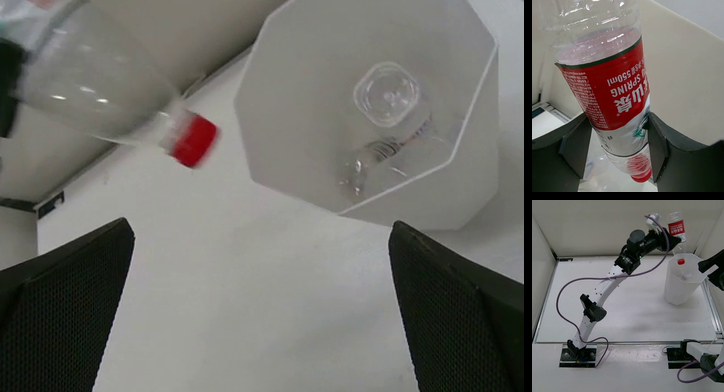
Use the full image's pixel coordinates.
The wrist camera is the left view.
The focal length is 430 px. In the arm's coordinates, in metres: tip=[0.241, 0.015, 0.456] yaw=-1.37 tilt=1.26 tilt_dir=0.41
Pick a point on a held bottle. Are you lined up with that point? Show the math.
Held bottle: pixel (89, 75)
Spot straight below the gripper: (481, 295)
Offset right in the image ~ -0.100 m
Offset up in the image ~ 0.089 m
Image right, in the arm's axes = (cos(yaw), sin(yaw)) = (cos(-1.37), sin(-1.37)) = (0.199, -0.980)
Image up, in the arm's axes = (-sin(yaw), cos(yaw)) = (0.980, 0.199)
Move = offset right * image right + offset up * image up = -0.100 * (0.199, -0.980) + 0.089 * (0.980, 0.199) = (0.067, 0.116) m
Goal = tip + move = (0.241, 0.015) + (0.067, 0.116) = (0.308, 0.131) m
Distance to move = sqrt(0.067**2 + 0.116**2) = 0.134 m
Lined up (within 0.02 m)? 0.134 >= 0.02, so no
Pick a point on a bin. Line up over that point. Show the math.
Bin: pixel (256, 75)
Spot straight below the gripper: (481, 295)
Offset right in the image ~ -0.129 m
Offset up in the image ~ 0.193 m
Image right, in the arm's axes = (cos(yaw), sin(yaw)) = (cos(-1.37), sin(-1.37)) = (0.199, -0.980)
Image up, in the arm's axes = (-sin(yaw), cos(yaw)) = (0.980, 0.199)
Move = offset right * image right + offset up * image up = -0.129 * (0.199, -0.980) + 0.193 * (0.980, 0.199) = (0.163, 0.165) m
Goal = tip + move = (0.241, 0.015) + (0.163, 0.165) = (0.404, 0.180) m
Distance to move = sqrt(0.163**2 + 0.165**2) = 0.232 m
Already lined up (within 0.02 m)? 0.232 >= 0.02, so no
